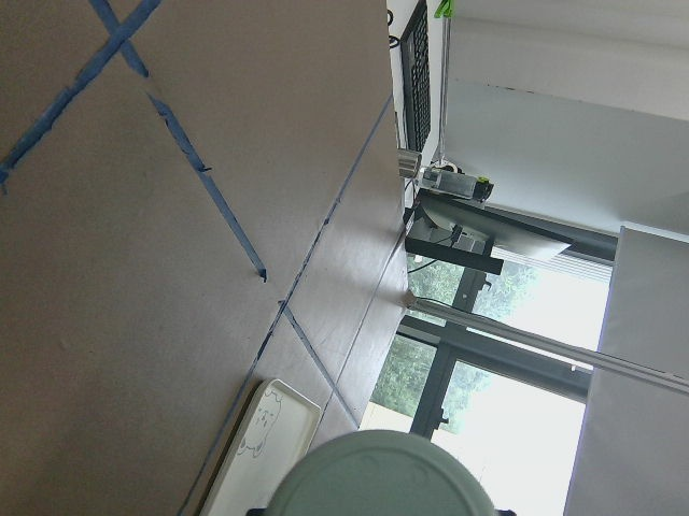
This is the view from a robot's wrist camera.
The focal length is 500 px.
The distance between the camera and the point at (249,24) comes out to 0.412 meters.
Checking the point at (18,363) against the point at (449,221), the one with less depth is the point at (18,363).
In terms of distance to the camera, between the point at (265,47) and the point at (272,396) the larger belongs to the point at (272,396).
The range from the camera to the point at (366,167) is 0.793 meters.
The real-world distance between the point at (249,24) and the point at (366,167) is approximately 0.400 meters.
